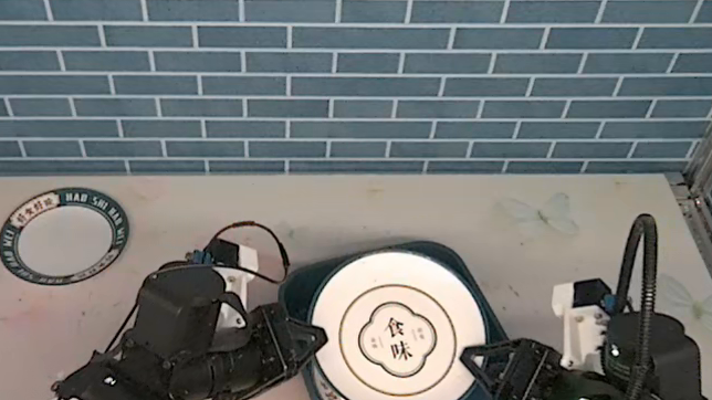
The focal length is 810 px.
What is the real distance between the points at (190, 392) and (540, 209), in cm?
72.6
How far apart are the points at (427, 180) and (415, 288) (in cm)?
46.7
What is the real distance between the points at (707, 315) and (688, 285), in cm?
5.2
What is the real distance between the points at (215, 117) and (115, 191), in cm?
19.1
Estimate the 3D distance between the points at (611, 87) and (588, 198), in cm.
17.0
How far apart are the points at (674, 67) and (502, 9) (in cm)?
28.2
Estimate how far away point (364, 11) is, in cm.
106.9
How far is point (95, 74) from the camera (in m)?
1.146
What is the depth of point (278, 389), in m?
0.772
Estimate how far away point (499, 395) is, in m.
0.735
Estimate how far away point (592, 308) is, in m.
0.746
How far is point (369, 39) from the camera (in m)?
1.094
